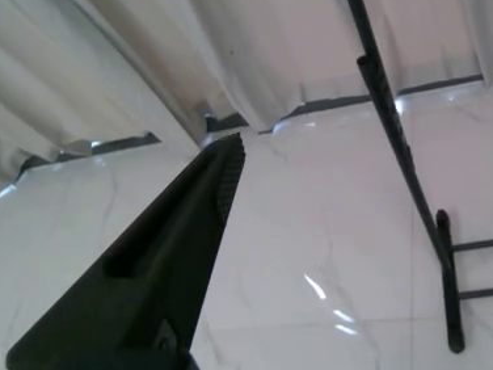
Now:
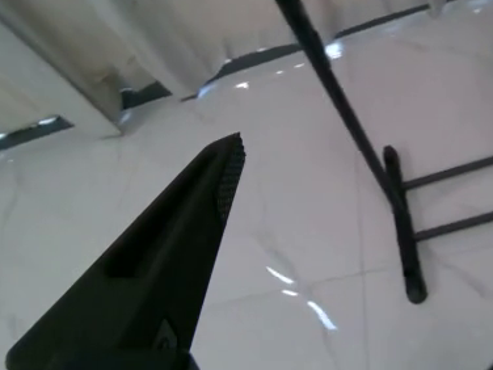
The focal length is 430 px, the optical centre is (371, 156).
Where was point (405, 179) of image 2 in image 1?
[454, 242]
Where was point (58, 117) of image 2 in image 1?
[149, 133]
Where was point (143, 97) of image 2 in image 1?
[224, 124]
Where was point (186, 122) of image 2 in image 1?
[263, 155]
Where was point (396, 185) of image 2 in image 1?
[446, 245]
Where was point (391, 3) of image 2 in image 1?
[451, 70]
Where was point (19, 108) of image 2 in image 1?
[120, 123]
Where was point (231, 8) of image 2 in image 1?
[313, 62]
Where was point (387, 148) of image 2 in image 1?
[440, 212]
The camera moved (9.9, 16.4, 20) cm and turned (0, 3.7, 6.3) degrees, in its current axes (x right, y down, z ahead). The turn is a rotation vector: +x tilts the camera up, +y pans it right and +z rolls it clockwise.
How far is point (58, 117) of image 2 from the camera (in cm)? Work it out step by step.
In image 1: (149, 133)
Lens distortion: too large to triangulate
Estimated depth ~ 164.7 cm
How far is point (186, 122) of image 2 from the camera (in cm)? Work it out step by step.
In image 1: (263, 155)
Lens distortion: small
Corrected for the turn = (263, 155) rotated by (0, -3.7, -6.3) degrees = (234, 169)
Disparity in x = 234 - 186 = 48 px
Pixels from centre = 234 - 371 = -137 px
Depth = (focal length * move right - pixels from centre * move ahead) / disparity = (430 * 9.9 - (-137) * 20) / 48 = (4257 - (-2740)) / 48 = 6997 / 48 = 145.8 cm
